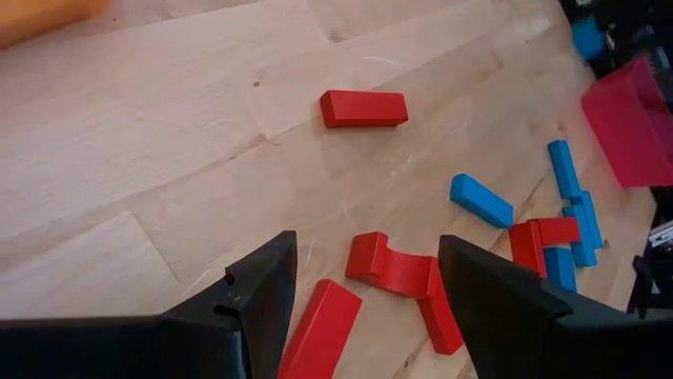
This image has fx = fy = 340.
(1) Let me know the depth of the point at 319,19.
Solution: 0.282 metres
(2) how far is the point at 335,265 from the curved red block at 391,267 in real life
Solution: 0.040 metres
(3) Which is nearer to us in this shot, the point at 294,342 or the curved red block at 391,267?
Solution: The point at 294,342
(4) How much greater is the camera distance to the point at 256,38 than to the point at 278,297?
Solution: 0.163 metres
(5) Of the two, the point at 481,232 and the point at 335,265, which is closest to the camera?
Solution: The point at 335,265
(6) How far are the point at 278,297 and the point at 294,342 from each other?
Solution: 0.140 metres
